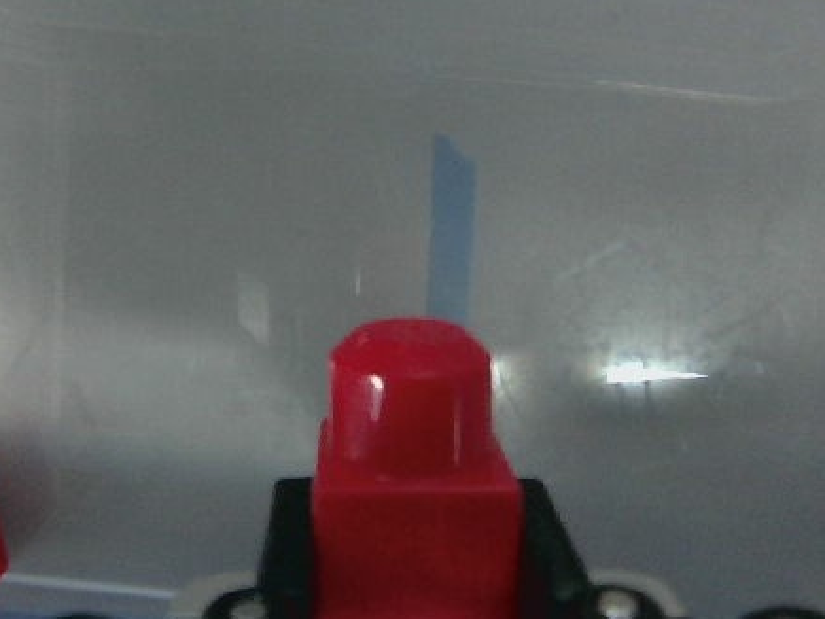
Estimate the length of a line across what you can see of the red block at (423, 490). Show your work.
True size ≈ 3.3 cm
Endpoints: (313, 490), (521, 490)
Size in the image = 521 - 313 = 208 px
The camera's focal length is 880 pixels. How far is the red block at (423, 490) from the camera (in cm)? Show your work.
Distance = focal length * true size / size in the image = 880 * 3.3 / 208 = 14.0 cm
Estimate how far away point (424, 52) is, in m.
0.20
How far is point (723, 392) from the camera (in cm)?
20.7
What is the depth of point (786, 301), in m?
0.20
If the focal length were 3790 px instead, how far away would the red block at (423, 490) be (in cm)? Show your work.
Distance = focal length * true size / size in the image = 3790 * 3.3 / 208 = 60.1 cm
